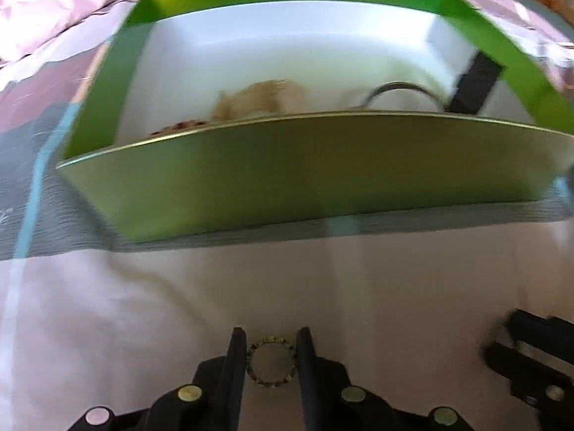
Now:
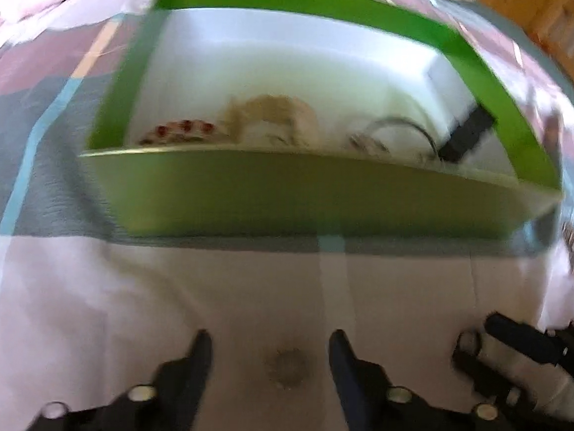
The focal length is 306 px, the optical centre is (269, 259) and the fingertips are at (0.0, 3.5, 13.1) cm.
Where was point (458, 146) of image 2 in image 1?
[468, 100]
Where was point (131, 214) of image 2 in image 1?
[129, 219]
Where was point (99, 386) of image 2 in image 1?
[109, 395]
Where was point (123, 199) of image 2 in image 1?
[117, 204]
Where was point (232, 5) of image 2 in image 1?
[215, 5]
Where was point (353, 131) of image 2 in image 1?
[354, 104]
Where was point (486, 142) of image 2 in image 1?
[497, 93]
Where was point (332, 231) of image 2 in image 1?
[342, 211]
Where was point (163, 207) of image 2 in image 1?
[159, 207]
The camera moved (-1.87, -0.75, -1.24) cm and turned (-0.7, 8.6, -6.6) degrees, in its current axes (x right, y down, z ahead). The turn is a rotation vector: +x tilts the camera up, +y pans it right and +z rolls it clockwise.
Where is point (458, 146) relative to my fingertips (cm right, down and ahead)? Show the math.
In image 1: (468, 100)
Lens distortion: too large to triangulate
Depth by eye ≈ 15.6 cm
Right of the camera ≈ 12.0 cm
Down from the camera ≈ -7.1 cm
From the fingertips = (right, down, depth) - fingertips = (12.0, -7.1, 15.6) - (0.0, 3.5, 13.1) = (12.0, -10.6, 2.5) cm
Between the fingers? no
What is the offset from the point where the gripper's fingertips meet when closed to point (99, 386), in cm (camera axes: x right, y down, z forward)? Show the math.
In image 1: (109, 395)
Lens distortion: noticeable, but triangulation still works here
With the camera's turn undone = (109, 395) rotated by (0.7, -8.6, 6.6) degrees = (30, 380)
Parallax in x = 30 - 99 = -69 px
Pixels from centre = 30 - 269 = -239 px
Depth = (focal length · move right - pixels from centre · move ahead) / parallax = (306 · (-1.87) - (-239) · (-1.24)) / (-69) = (-572.22 - 296.36) / (-69) = -868.58 / (-69) = 12.6 cm
Right of the camera ≈ -8.5 cm
Down from the camera ≈ 6.3 cm
From the fingertips = (right, down, depth) - fingertips = (-8.5, 6.3, 12.6) - (0.0, 3.5, 13.1) = (-8.5, 2.8, -0.5) cm
Between the fingers? no
